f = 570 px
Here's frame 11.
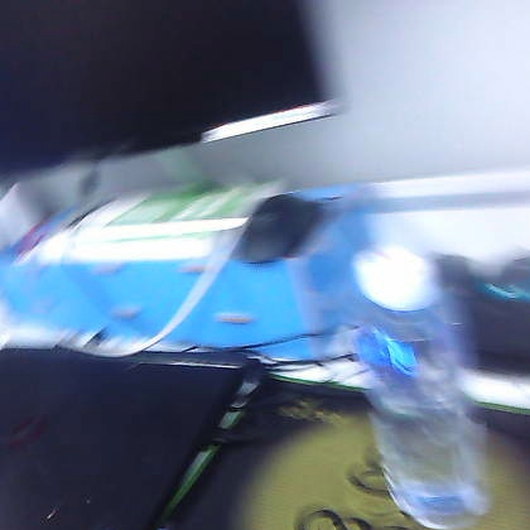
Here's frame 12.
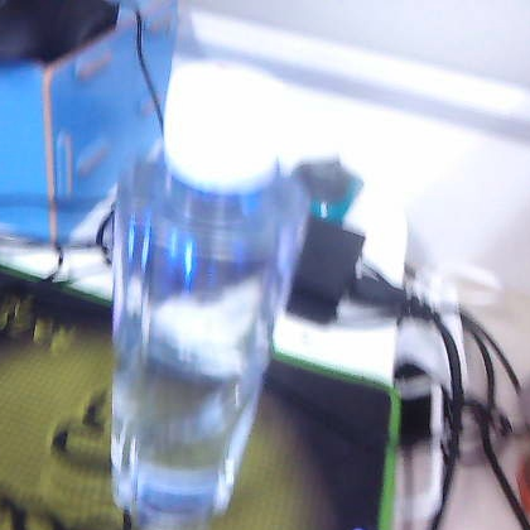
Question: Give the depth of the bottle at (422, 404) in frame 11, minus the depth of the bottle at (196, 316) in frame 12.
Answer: 166 mm

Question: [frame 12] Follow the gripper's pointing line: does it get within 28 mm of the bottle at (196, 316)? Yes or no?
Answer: yes

